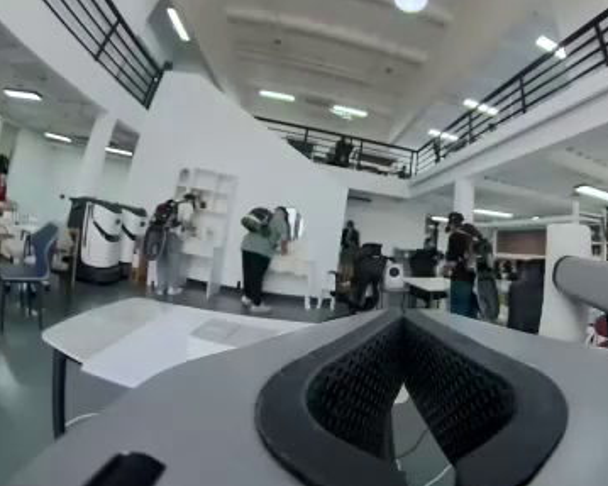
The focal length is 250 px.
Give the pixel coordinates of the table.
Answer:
(136, 336)

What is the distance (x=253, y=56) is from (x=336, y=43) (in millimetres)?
2760

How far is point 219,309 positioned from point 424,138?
29.356ft

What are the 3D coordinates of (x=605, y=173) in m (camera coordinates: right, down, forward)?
(4.367, -0.812, 1.979)

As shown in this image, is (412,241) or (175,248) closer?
(175,248)

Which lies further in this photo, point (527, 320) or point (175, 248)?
point (175, 248)

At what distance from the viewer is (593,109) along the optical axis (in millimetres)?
1171

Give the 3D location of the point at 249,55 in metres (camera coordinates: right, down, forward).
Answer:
(-2.017, -5.443, 6.748)

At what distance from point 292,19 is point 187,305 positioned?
6.49 m

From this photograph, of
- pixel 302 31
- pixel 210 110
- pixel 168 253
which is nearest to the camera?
pixel 168 253

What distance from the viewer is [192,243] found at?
4.25 metres

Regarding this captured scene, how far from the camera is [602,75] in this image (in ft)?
3.08

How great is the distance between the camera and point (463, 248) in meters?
2.06

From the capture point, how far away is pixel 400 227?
269.58 inches

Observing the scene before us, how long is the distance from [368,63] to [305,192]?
15.410 feet

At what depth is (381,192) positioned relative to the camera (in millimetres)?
5897

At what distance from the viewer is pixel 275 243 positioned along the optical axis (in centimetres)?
406.0

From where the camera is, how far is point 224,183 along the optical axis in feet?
14.38
